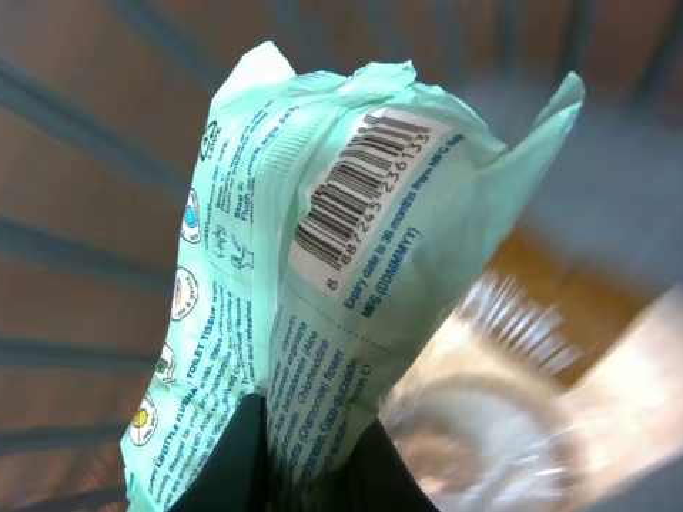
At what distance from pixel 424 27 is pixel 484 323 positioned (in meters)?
0.145

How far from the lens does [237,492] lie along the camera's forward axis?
0.189ft

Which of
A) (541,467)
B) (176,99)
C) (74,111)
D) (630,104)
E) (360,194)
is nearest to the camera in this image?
(360,194)

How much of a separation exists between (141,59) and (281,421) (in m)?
0.117

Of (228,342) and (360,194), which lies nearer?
(360,194)

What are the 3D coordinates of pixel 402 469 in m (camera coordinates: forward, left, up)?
(0.066, -0.008, -0.030)

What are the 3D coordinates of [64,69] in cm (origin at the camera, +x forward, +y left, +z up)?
(11.8, 7.5, 5.0)

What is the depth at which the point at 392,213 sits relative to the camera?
0.062 m

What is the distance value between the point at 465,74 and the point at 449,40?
28 mm

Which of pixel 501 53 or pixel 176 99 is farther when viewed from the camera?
pixel 501 53

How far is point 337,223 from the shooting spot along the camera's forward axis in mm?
66

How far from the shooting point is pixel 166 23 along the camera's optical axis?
134mm

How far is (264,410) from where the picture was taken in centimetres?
8.5

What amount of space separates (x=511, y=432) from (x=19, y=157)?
0.705 ft

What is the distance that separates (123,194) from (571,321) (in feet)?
0.652

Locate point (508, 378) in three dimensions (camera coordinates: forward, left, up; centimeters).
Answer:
(21.8, -7.6, -5.6)

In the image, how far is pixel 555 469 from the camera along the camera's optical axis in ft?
0.692

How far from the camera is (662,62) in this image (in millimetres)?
207

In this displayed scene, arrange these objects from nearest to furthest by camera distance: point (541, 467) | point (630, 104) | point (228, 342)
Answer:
point (228, 342) → point (541, 467) → point (630, 104)

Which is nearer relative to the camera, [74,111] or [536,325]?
[74,111]

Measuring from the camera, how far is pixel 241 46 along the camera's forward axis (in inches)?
6.26

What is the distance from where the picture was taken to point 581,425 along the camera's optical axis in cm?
21.2

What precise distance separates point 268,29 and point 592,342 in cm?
19.2
